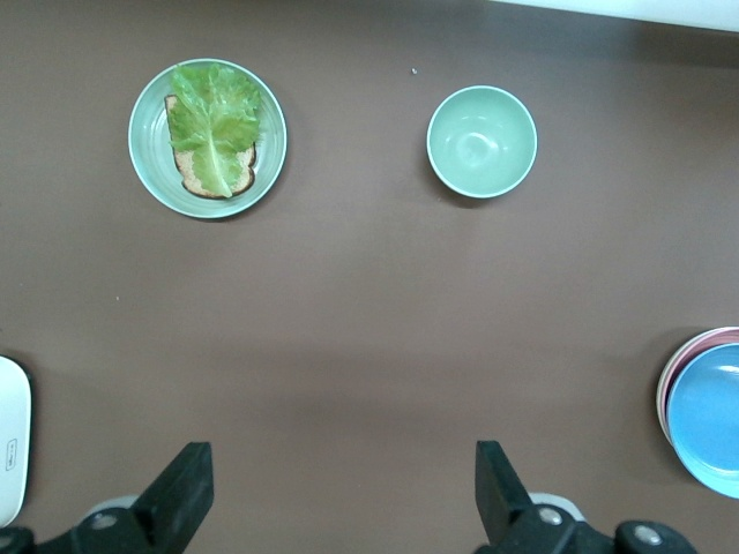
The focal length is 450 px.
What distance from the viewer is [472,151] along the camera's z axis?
1.884 ft

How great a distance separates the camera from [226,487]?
607 mm

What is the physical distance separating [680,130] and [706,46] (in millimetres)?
113

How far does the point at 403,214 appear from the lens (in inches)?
23.32

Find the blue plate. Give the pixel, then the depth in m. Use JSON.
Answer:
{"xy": [711, 416], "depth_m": 0.593}

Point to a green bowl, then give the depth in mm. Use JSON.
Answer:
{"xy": [482, 141], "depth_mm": 572}

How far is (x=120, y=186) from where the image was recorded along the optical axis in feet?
1.922

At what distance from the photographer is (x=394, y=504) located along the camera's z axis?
61.1 centimetres

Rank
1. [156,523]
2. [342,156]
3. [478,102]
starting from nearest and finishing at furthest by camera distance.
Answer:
1. [156,523]
2. [478,102]
3. [342,156]

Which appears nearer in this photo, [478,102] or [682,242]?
[478,102]

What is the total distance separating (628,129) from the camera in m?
0.591

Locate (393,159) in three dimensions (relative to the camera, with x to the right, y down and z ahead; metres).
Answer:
(0.026, -0.161, 0.589)

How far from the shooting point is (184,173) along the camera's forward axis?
0.569m

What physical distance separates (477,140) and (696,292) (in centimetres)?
36.5

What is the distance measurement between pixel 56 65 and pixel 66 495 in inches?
22.61

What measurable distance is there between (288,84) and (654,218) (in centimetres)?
51.9

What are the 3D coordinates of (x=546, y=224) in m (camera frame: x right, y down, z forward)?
(0.232, -0.077, 0.596)

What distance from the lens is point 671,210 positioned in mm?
597

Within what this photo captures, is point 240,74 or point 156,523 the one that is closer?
point 156,523
